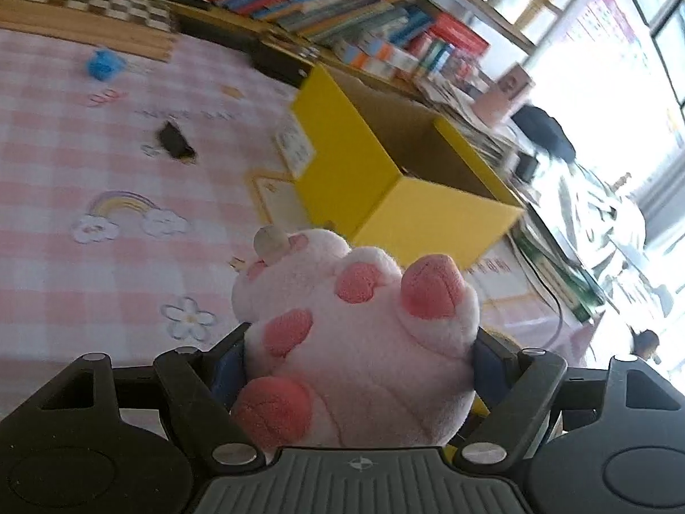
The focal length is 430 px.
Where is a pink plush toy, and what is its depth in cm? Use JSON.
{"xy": [360, 348], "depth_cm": 11.1}
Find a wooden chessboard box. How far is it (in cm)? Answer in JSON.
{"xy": [38, 4], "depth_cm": 36.9}
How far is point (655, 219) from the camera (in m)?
3.191
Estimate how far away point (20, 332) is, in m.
0.193
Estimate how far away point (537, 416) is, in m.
0.070
